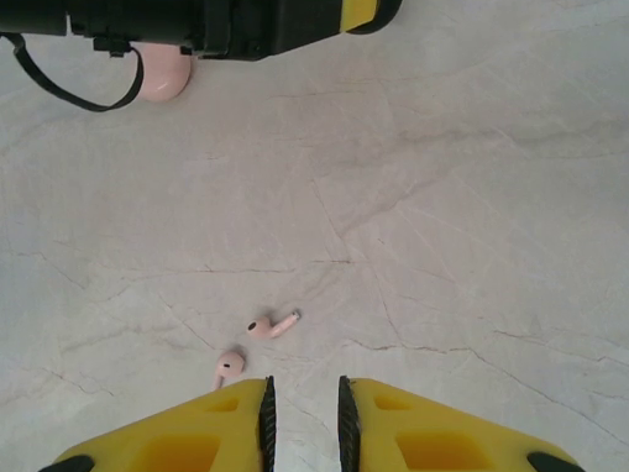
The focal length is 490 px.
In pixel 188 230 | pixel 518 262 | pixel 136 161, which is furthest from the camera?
pixel 136 161

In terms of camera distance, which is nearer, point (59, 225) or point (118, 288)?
point (118, 288)

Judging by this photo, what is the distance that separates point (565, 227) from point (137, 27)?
0.233m

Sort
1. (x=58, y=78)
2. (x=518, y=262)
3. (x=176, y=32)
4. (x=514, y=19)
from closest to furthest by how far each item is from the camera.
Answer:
(x=176, y=32), (x=518, y=262), (x=514, y=19), (x=58, y=78)

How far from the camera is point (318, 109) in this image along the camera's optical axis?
1.051 feet

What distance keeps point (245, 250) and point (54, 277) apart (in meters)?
0.172

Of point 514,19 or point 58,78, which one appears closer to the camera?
point 514,19

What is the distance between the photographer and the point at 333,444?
279 mm

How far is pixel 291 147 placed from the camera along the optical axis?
32.2 centimetres

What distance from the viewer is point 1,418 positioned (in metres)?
0.372

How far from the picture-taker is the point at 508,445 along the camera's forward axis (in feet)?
0.214

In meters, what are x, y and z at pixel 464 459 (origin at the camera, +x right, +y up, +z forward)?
(0.021, -0.032, 0.070)

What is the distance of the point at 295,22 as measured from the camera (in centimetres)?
22.0

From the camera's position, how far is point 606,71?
0.858 ft

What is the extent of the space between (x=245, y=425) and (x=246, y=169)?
27.3cm

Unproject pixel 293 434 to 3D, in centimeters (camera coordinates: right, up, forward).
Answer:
(-1.2, -11.6, 28.8)

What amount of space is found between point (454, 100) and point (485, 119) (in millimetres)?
22

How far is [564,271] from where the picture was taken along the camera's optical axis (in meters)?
0.253

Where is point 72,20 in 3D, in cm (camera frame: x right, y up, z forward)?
(-10.5, 9.4, 20.3)

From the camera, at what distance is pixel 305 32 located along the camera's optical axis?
0.747ft

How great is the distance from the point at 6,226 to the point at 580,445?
44.3 centimetres

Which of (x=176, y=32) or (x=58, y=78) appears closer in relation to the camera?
(x=176, y=32)

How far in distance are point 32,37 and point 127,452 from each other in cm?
50.2
